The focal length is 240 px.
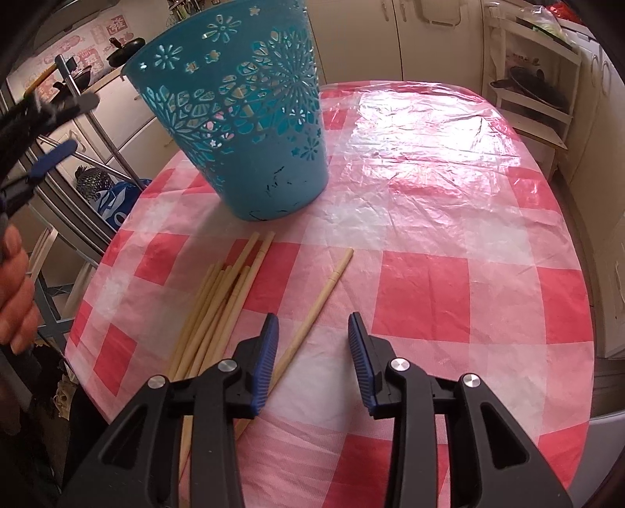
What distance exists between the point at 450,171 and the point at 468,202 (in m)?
0.039

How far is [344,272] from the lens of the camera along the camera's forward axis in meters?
0.148

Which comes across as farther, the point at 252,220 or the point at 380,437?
the point at 252,220

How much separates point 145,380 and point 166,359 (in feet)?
0.093

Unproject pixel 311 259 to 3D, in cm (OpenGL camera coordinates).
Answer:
(-0.2, 0.1, -15.9)

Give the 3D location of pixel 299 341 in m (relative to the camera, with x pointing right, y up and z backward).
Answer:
(-0.008, -0.044, -0.129)

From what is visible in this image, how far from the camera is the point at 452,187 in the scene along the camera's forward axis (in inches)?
6.48

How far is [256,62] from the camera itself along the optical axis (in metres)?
0.088

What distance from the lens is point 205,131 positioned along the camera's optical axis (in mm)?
113

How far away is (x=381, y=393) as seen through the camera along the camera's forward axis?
6.9 centimetres

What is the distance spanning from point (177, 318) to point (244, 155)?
12.6 centimetres

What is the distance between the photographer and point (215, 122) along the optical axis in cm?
10.9

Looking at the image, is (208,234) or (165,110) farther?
(208,234)

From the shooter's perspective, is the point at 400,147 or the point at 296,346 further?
the point at 400,147

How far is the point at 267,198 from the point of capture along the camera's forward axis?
16.8cm

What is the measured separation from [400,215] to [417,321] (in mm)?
79

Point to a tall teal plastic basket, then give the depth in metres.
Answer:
(250, 117), 0.114 metres

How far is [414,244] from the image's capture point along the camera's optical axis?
0.480 feet

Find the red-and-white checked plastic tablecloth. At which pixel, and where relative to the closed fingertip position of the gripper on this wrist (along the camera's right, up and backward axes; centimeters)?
[430, 195], offset (8.8, 8.7, -3.6)
